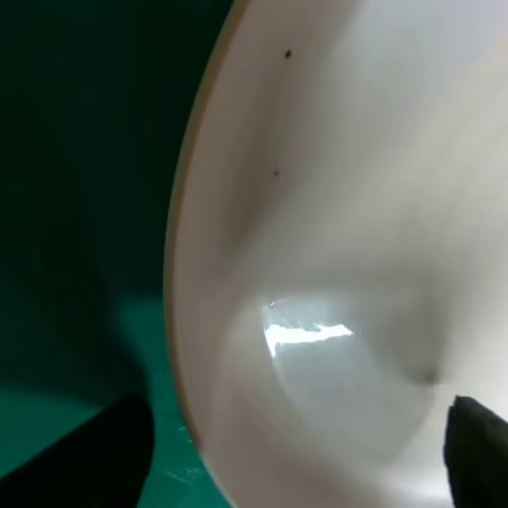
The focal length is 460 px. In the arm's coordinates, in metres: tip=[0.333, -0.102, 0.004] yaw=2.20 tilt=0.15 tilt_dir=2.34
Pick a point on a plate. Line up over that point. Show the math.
Plate: at (483, 184)
Going straight down, the gripper lands at: (295, 417)
Error right in the image ≈ 0.038 m
Error up in the image ≈ 0.047 m
Image right, in the arm's axes = (cos(yaw), sin(yaw)) = (cos(2.20), sin(2.20)) = (-0.589, 0.808)
Image up, in the arm's axes = (-sin(yaw), cos(yaw)) = (-0.808, -0.589)
Move = error right × image right + error up × image up = 0.038 × (-0.589, 0.808) + 0.047 × (-0.808, -0.589) = (-0.060, 0.003) m
Goal = tip + move = (0.333, -0.102) + (-0.060, 0.003) = (0.273, -0.099) m
Length of the move = √((-0.060)² + 0.003²) = 0.060 m
Lined up to begin with (within 0.02 m)? 0.060 ≥ 0.02, so no
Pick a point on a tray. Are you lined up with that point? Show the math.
Tray: at (439, 212)
Going straight down, the gripper lands at: (295, 417)
Error right in the image ≈ 0.029 m
Error up in the image ≈ 0.041 m
Image right, in the arm's axes = (cos(yaw), sin(yaw)) = (cos(2.20), sin(2.20)) = (-0.589, 0.808)
Image up, in the arm's axes = (-sin(yaw), cos(yaw)) = (-0.808, -0.589)
Move = error right × image right + error up × image up = 0.029 × (-0.589, 0.808) + 0.041 × (-0.808, -0.589) = (-0.050, -0.001) m
Goal = tip + move = (0.333, -0.102) + (-0.050, -0.001) = (0.283, -0.103) m
Length of the move = √((-0.050)² + (-0.001)²) = 0.050 m
Lined up (within 0.02 m)? 0.050 ≥ 0.02, so no
